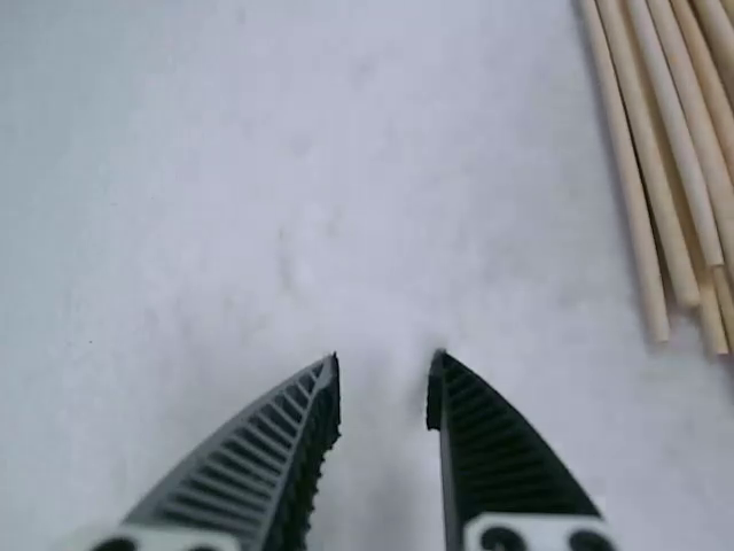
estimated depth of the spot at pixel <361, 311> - 16cm
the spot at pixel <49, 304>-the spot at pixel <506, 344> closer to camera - the spot at pixel <506, 344>
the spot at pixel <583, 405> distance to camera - 14cm
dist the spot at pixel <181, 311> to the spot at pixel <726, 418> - 16cm
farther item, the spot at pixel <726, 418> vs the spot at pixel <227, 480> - the spot at pixel <726, 418>
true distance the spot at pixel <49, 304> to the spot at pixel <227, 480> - 15cm
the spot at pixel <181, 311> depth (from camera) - 18cm
